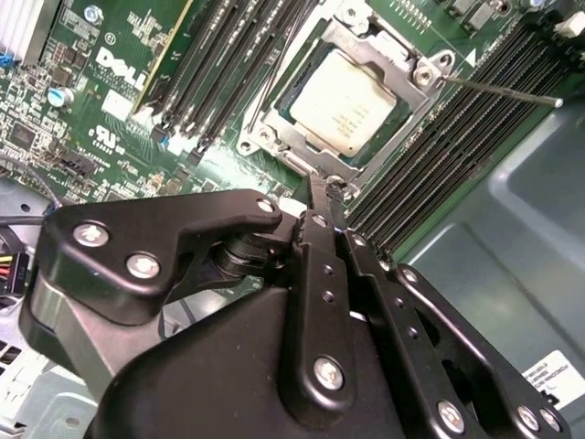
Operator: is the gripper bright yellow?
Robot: no, the gripper is black.
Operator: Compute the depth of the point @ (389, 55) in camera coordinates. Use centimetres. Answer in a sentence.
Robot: The depth of the point @ (389, 55) is 16.8 cm.
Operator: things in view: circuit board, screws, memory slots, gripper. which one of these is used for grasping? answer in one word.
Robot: gripper
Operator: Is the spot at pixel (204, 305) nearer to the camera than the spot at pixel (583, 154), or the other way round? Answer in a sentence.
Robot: Of the spot at pixel (583, 154) and the spot at pixel (204, 305), the one in front from the camera's view is the spot at pixel (583, 154).
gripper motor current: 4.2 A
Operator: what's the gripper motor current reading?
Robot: 4.2 A
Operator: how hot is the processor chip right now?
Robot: can't tell from a photo
